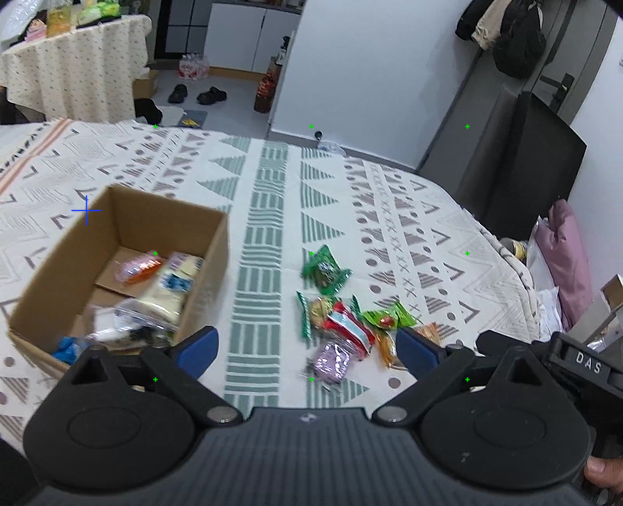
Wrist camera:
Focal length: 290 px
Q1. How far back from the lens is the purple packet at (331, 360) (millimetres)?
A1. Maybe 288 mm.

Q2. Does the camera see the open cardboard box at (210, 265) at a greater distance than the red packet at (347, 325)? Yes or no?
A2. No.

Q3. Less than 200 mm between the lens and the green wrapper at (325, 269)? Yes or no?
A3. No.

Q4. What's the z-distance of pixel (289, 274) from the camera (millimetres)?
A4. Roughly 379 mm from the viewpoint.

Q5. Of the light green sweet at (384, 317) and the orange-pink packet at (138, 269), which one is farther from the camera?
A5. The light green sweet is more distant.

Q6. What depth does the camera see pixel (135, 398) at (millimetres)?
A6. Around 57 mm.

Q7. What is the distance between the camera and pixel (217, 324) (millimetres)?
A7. Approximately 306 mm.

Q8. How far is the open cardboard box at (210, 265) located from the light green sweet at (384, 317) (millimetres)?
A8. Estimated: 217 mm.

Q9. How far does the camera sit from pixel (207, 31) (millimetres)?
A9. 1844 mm or so.

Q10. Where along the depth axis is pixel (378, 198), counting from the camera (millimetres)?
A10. Somewhere near 549 mm.

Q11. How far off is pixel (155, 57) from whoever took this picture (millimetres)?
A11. It's roughly 2310 mm from the lens.

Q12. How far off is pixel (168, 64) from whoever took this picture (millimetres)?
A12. Roughly 2195 mm from the viewpoint.

